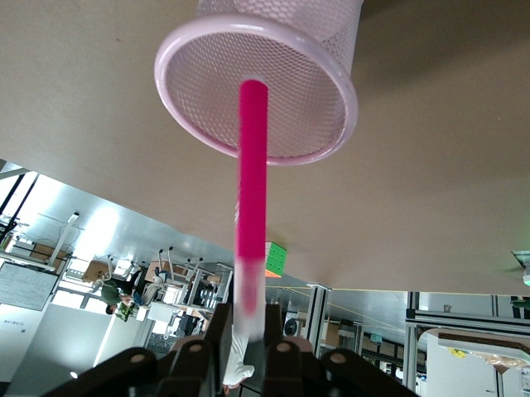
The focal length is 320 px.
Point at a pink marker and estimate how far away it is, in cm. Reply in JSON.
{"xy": [251, 214], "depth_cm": 12.3}
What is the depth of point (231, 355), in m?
0.135
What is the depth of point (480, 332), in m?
1.175
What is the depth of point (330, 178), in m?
0.371
